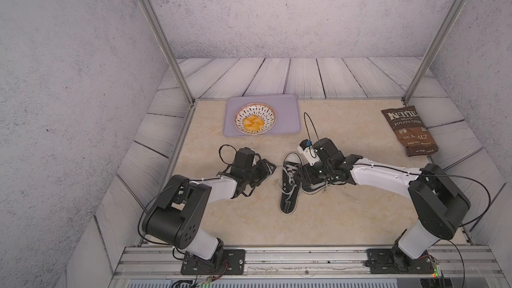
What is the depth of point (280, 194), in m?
0.877
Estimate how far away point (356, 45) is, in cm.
102.7
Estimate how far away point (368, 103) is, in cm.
122.6
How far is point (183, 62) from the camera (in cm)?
109.6
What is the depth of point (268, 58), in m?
1.078
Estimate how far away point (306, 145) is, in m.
0.808
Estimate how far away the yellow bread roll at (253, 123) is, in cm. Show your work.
Edge pixels: (242, 123), (264, 123)
Real size ~ 10.5 cm
Size in pixels = 264 - 242 = 22 px
Focal length ~ 230 px
Depth = focal length * real size / size in pixels = 230 * 10.5 / 22 = 109.8 cm
